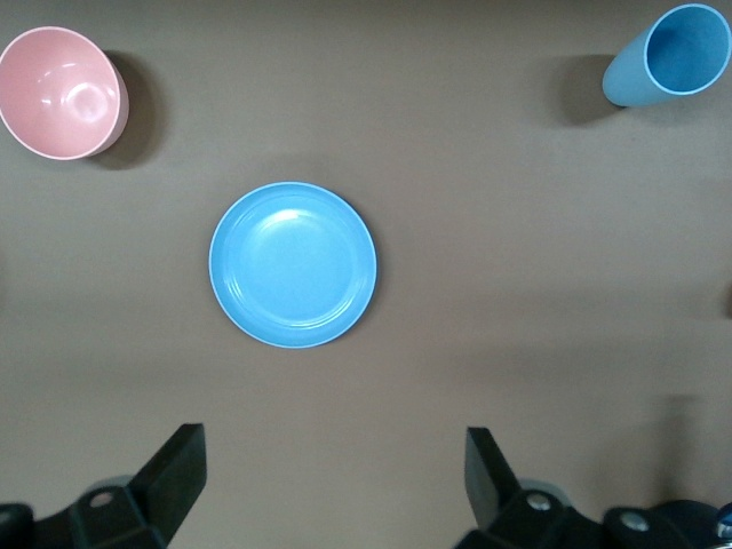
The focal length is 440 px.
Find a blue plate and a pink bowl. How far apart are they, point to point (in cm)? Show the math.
Blue plate: at (294, 264), depth ≈ 53.7 cm
Pink bowl: at (61, 92), depth ≈ 50.2 cm
Difference across the image ≈ 32.9 cm
Depth difference = 53.7 − 50.2 = 3.5 cm
Total distance = √(difference across the image² + depth difference²) = √(32.9² + 3.5²) = 33.1 cm
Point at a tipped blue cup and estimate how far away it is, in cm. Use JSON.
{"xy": [668, 54], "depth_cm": 46.7}
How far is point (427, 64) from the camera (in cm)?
50.4
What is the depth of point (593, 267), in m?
0.533
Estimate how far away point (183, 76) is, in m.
0.512
